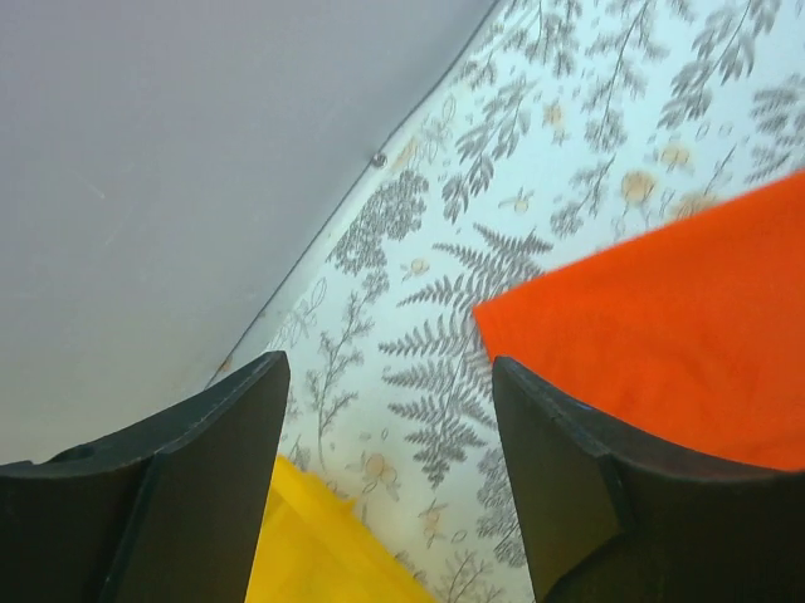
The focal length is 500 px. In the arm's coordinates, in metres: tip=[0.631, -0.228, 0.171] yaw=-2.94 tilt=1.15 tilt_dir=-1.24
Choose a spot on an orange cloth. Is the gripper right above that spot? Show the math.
Orange cloth: at (672, 332)
Going straight down, the gripper lands at: (461, 398)
Error right in the picture ≈ 0.113 m
Error up in the picture ≈ 0.031 m
Picture right, in the arm's axes = (cos(yaw), sin(yaw)) = (cos(-2.94), sin(-2.94)) = (-0.980, -0.200)
Picture up, in the arm's axes = (-sin(yaw), cos(yaw)) = (0.200, -0.980)
Move = error right × picture right + error up × picture up = 0.113 × (-0.980, -0.200) + 0.031 × (0.200, -0.980) = (-0.105, -0.053) m
Target = tip + move = (0.631, -0.228) + (-0.105, -0.053) = (0.526, -0.281) m
Length of the move = √((-0.105)² + (-0.053)²) = 0.118 m
Lined up (within 0.02 m)? 0.118 ≥ 0.02, so no
